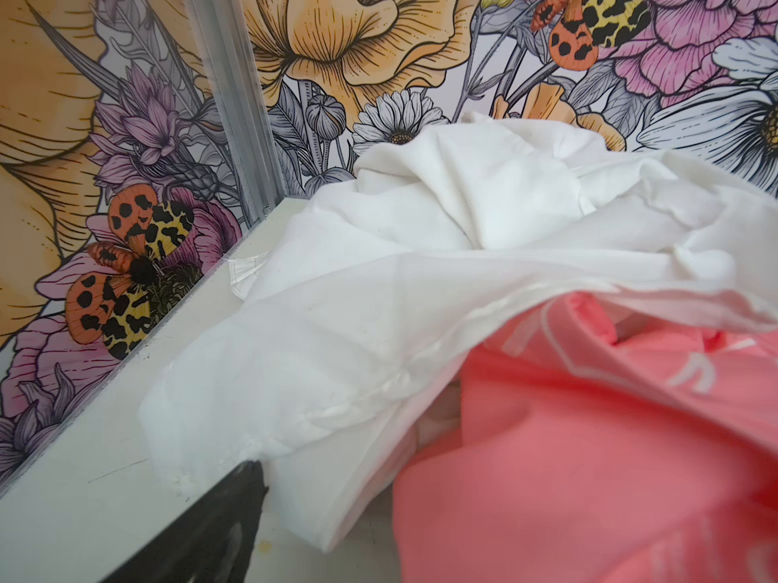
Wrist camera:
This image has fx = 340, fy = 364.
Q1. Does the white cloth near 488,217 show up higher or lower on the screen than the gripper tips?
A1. higher

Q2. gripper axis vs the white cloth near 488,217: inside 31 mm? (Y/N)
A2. N

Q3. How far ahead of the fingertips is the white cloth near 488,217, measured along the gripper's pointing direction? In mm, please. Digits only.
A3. 75

